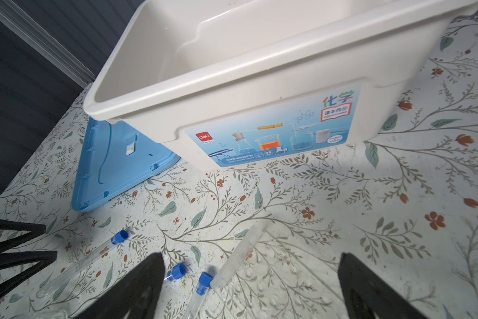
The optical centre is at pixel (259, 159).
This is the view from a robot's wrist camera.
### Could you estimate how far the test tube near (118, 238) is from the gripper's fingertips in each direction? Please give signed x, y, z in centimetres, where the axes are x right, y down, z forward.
(-20.8, 6.7, 19.4)

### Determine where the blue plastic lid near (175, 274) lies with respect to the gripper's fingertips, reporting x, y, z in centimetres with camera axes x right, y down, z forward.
(-9.6, 8.8, 13.9)

